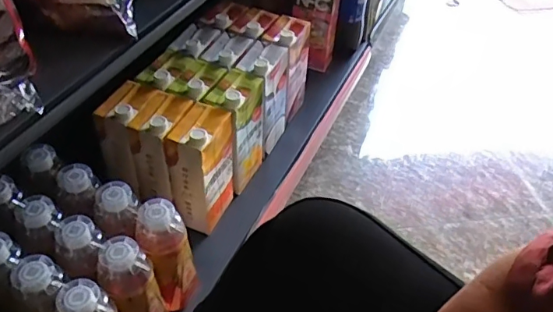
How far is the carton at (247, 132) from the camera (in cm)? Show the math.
Endpoints: (237, 69), (236, 194)
Real size: about 21.4 cm
Size in pixels = sqrt((237 - 236)^2 + (194 - 69)^2) = 125 px
Focal length: about 500 px
Distance from the camera = focal length * real size / size in pixels = 500 * 21.4 / 125 = 85.6 cm
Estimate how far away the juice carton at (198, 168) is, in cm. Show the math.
Endpoints: (199, 102), (200, 232)
Real size: about 20.6 cm
Size in pixels = sqrt((200 - 199)^2 + (232 - 102)^2) = 130 px
Distance from the camera = focal length * real size / size in pixels = 500 * 20.6 / 130 = 79.2 cm
